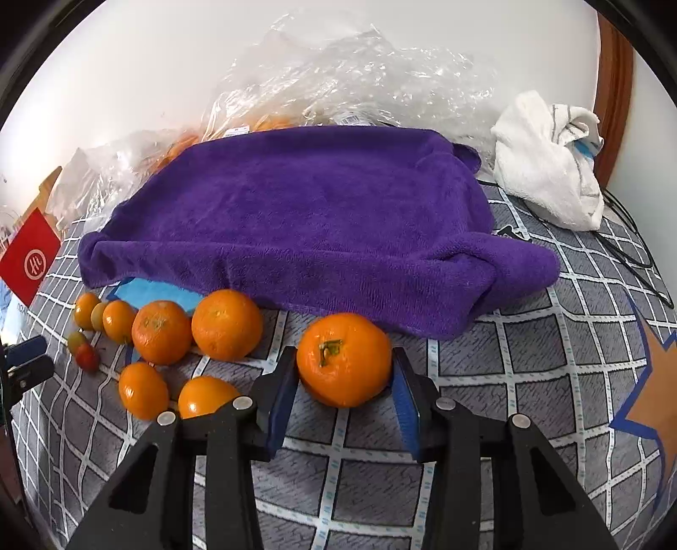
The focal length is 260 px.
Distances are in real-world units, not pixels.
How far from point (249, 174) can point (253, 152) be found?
0.148 feet

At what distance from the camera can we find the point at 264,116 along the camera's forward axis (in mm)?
319

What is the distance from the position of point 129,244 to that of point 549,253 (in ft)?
0.944

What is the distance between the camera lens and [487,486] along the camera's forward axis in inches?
3.17

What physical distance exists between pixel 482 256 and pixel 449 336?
0.045 meters

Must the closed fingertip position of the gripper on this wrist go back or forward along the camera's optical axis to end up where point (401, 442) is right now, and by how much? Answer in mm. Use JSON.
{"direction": "back", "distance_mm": 29}

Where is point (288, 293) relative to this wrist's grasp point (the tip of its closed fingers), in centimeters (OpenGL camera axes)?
(-3.1, 3.3, -1.2)

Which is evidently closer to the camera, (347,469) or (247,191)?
(347,469)

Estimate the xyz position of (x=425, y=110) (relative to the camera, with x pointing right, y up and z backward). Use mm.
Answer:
(113, 246, -287)

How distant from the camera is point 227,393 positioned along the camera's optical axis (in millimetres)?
101

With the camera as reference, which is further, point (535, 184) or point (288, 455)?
point (535, 184)

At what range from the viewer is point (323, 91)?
0.297m

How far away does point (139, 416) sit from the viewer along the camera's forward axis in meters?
0.097

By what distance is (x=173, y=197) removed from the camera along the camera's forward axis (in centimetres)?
25.1

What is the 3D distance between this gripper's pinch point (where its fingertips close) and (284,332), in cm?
3.9

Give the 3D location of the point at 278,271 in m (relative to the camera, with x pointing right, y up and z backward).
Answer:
(-0.034, 0.009, -0.133)

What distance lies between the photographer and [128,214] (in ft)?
0.675

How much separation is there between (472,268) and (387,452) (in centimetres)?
9.3

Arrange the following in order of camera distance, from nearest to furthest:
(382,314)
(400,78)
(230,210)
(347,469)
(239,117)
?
(347,469)
(382,314)
(230,210)
(400,78)
(239,117)

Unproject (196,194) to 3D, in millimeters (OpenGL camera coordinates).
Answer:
(-167, 106, -248)

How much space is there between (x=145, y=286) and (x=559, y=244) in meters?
0.353

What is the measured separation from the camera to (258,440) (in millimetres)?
65

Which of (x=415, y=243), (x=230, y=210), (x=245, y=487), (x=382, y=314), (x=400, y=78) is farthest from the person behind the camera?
(x=400, y=78)

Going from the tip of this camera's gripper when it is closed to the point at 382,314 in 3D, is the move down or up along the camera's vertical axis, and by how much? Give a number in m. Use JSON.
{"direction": "up", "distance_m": 0.023}

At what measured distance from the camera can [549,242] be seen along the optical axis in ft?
0.548

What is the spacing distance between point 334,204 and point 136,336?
17.4 cm

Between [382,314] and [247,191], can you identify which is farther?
[247,191]
